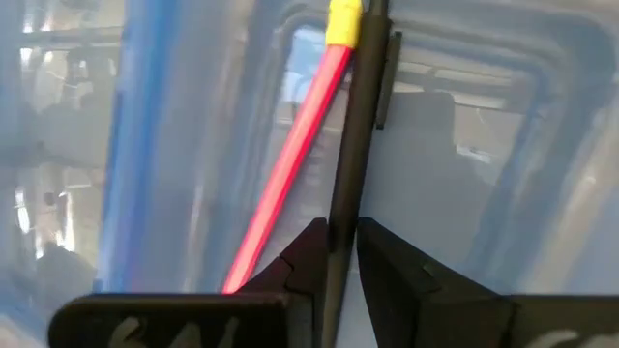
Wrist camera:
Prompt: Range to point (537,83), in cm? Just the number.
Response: 8.8

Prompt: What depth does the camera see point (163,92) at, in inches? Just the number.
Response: 5.0

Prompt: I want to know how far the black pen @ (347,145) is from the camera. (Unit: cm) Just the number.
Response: 9.8

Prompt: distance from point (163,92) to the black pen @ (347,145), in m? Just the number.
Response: 0.080

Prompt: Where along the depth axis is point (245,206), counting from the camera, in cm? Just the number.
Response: 12.4

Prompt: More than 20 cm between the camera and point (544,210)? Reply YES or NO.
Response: NO

